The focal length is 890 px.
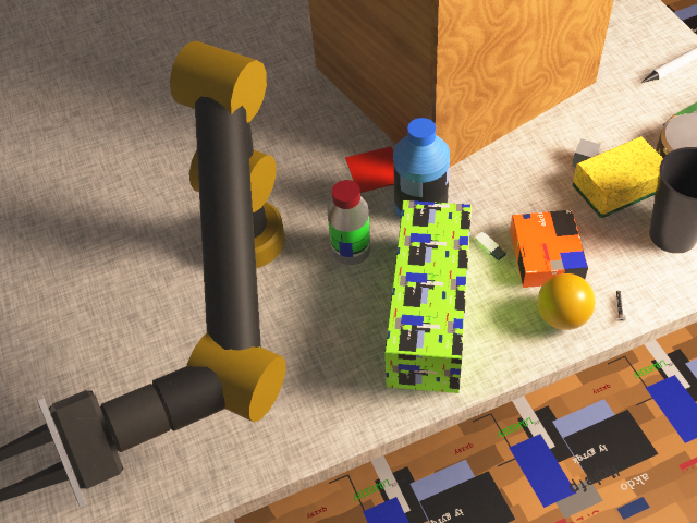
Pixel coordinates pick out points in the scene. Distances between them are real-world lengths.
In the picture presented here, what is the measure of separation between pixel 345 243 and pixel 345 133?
0.211m

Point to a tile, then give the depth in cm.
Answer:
(373, 169), 109.2 cm

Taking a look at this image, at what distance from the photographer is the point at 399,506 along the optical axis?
1.665 m

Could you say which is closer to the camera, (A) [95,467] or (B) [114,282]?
(A) [95,467]

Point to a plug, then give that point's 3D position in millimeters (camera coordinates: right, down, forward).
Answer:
(489, 245), at (160, -18, 1007)

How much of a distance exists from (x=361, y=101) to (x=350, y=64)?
5.2 centimetres

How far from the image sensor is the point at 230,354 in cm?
78.3

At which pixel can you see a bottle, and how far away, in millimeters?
(349, 223), 953 millimeters

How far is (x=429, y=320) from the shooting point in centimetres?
87.7

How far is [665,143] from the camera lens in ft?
3.438

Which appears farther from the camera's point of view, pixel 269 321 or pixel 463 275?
pixel 269 321

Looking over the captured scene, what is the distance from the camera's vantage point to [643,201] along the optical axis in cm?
104.1

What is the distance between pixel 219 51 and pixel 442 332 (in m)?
0.343

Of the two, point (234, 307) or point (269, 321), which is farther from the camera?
point (269, 321)

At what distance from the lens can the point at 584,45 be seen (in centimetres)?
108.6

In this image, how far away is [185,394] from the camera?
0.765 meters

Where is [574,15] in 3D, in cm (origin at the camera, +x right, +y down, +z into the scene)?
(26.2, -28.5, 103.1)

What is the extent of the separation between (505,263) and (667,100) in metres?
0.337

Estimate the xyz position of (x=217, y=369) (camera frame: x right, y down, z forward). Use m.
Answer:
(-0.115, 0.095, 0.778)

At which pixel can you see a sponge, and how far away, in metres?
[618,177], 1.015 metres

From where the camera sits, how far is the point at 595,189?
39.91 inches
